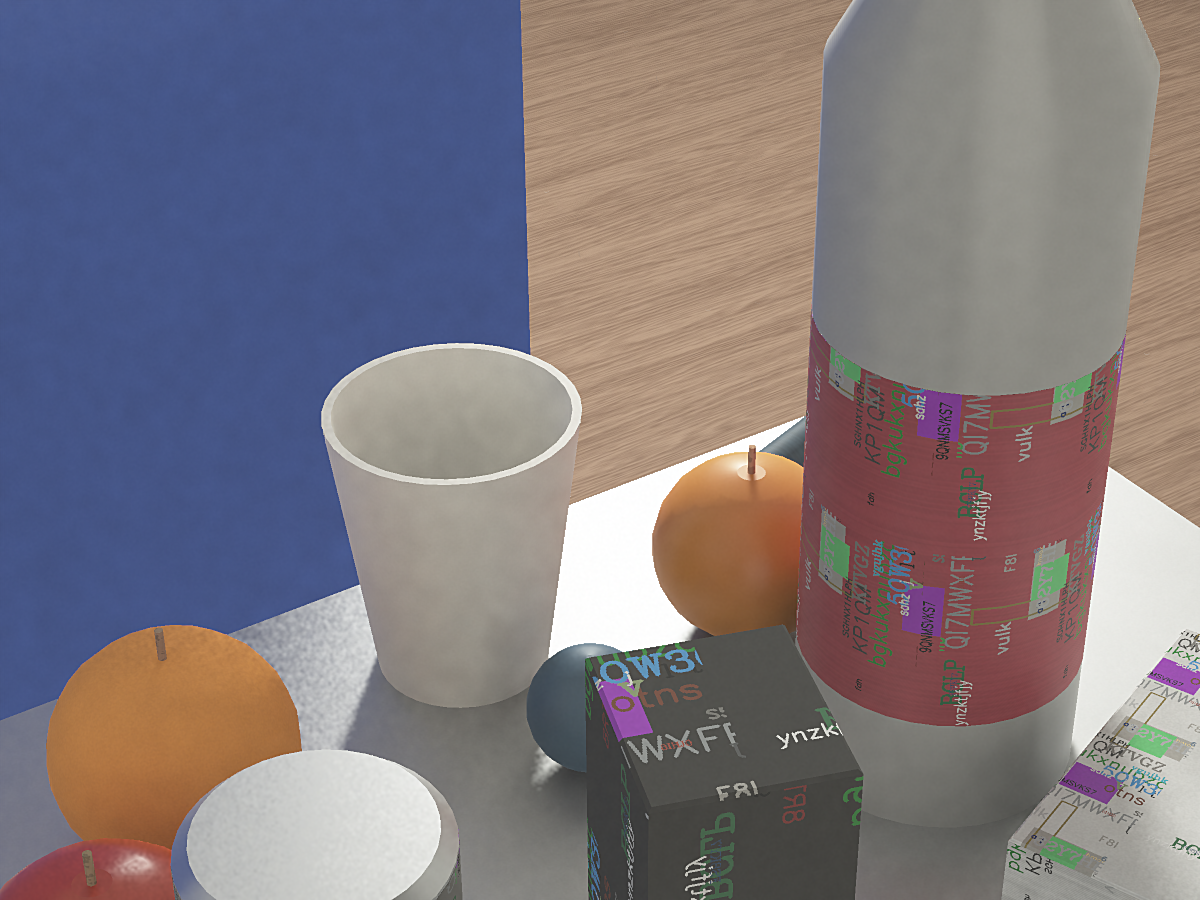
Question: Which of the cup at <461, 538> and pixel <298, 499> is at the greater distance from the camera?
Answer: pixel <298, 499>

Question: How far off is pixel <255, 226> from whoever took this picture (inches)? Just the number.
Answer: 45.6

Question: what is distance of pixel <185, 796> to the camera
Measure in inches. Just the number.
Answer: 26.5

